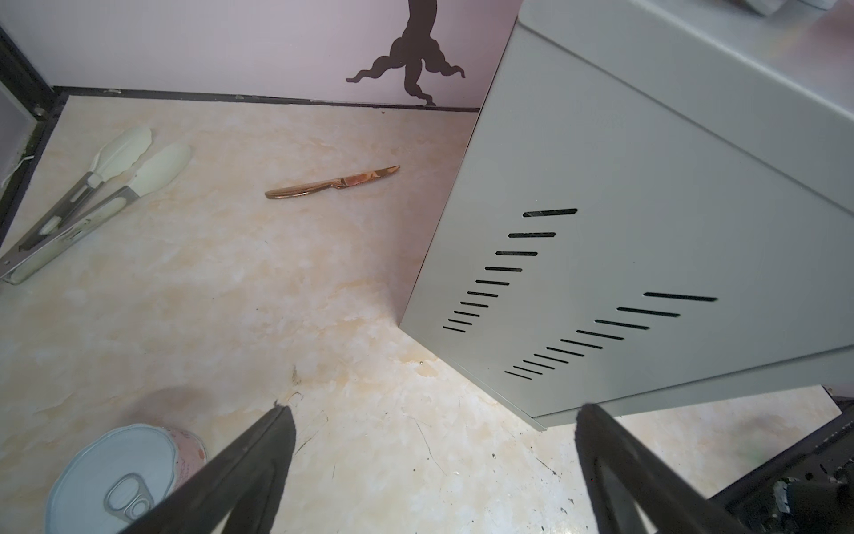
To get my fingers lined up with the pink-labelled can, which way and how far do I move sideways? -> For the pink-labelled can: 229 mm left.
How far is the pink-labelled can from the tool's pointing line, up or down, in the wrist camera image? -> Go 147 mm down.
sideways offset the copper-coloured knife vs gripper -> 151 mm left, approximately.
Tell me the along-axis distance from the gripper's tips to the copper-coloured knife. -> 408 mm or so.
